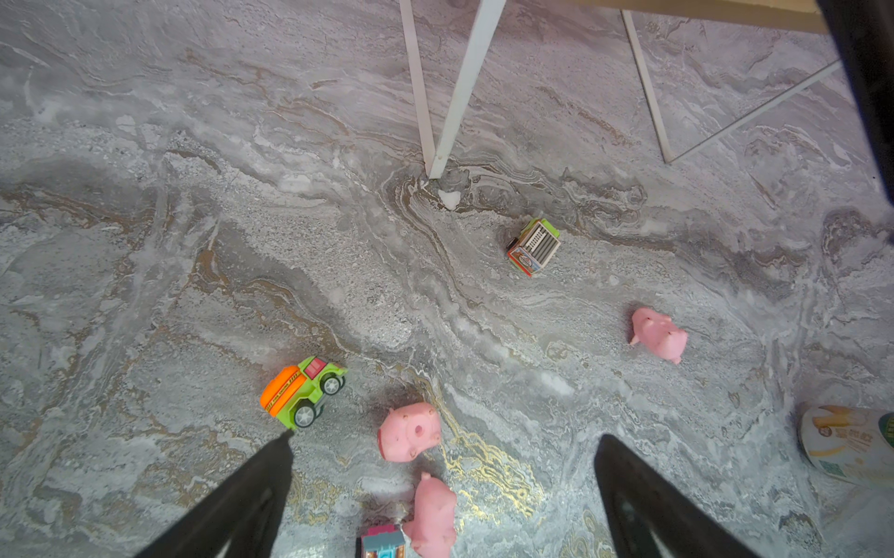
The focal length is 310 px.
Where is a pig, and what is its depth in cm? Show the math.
Location: (662, 338)
Edge pixels: (651, 351), (666, 315)
Span in pixels = √((666 - 651)² + (351 - 315)²) = 39 px
Actual span ≈ 3.4 cm
Depth = focal length × actual span / span in pixels = 310 × 3.4 / 39 = 27.0 cm
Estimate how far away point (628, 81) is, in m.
0.37
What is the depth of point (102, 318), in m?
0.21
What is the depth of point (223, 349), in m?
0.22
